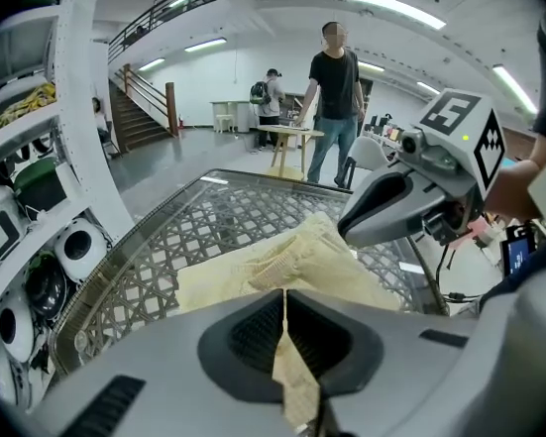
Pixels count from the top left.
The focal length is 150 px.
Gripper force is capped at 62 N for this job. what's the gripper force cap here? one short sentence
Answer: The gripper force is capped at 62 N.
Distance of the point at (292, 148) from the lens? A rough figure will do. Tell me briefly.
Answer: Somewhere near 11 feet.
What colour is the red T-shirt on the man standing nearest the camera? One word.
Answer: Black
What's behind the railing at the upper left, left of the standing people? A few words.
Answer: a flight of stairs
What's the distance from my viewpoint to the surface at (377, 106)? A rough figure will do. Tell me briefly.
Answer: Close to 12 feet.
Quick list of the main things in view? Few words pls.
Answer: grippers, cloth, glass-topped table, people, shelves, stairs
